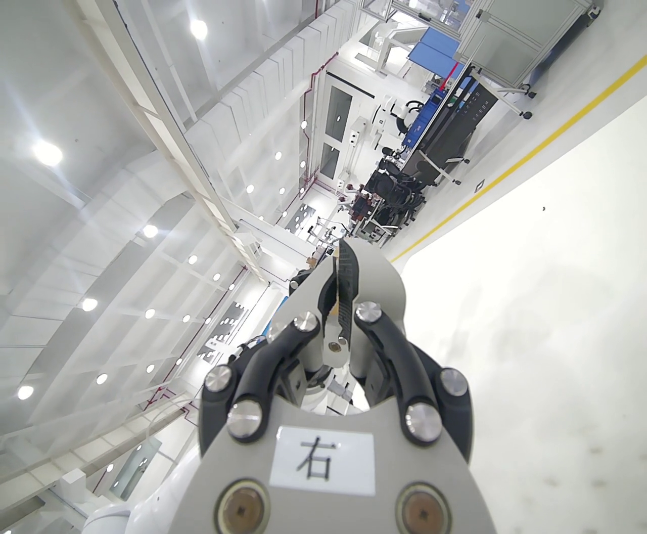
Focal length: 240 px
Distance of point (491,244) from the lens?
32.8 cm
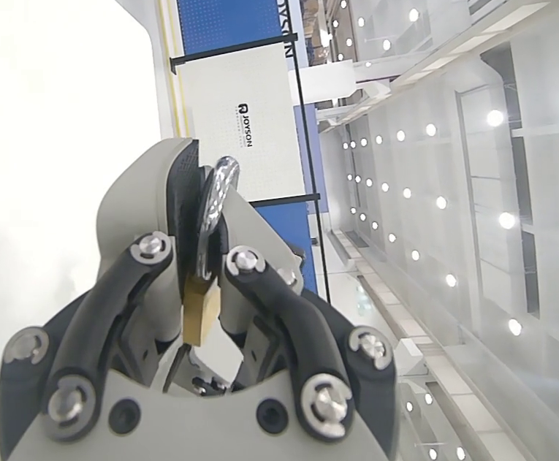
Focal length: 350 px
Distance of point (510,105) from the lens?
665.2 cm
